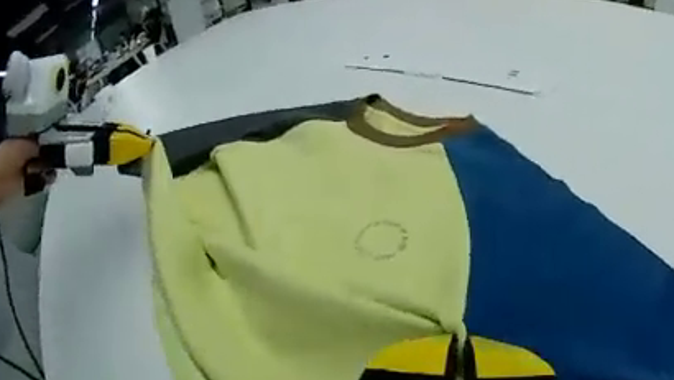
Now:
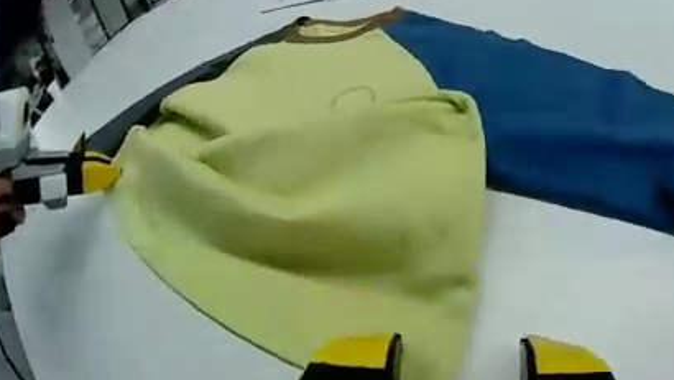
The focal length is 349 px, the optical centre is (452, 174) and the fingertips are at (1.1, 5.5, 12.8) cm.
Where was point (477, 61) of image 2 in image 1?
[530, 222]
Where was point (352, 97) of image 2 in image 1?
[382, 234]
